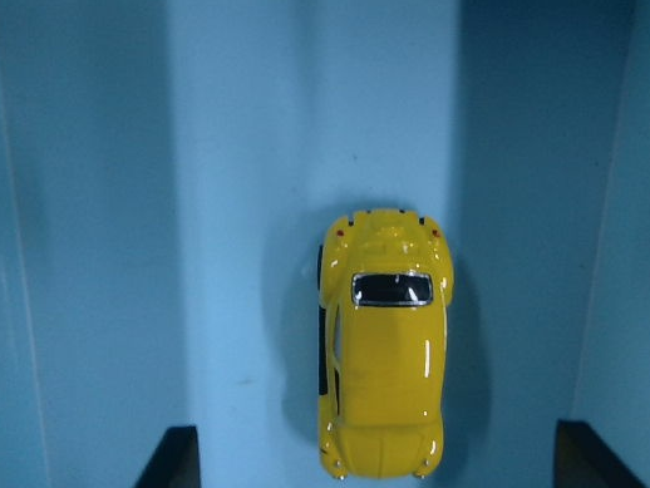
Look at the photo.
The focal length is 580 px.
What depth would a depth sensor at the camera report for point (x=122, y=117)? I need it in centimetres. -> 21.5 centimeters.
How far does point (x=279, y=75) lie from the point of view of this shot? I need it in centimetres. -> 21.1 centimeters.
Depth reading at point (x=368, y=123)? I need it in centimetres. -> 21.6 centimeters.
What distance is point (x=271, y=196) from the camera at? I need it in centimetres. -> 22.3 centimeters.
For the log: distance between point (x=122, y=117) and point (x=271, y=196)? I need it in centimetres. -> 6.2 centimeters.
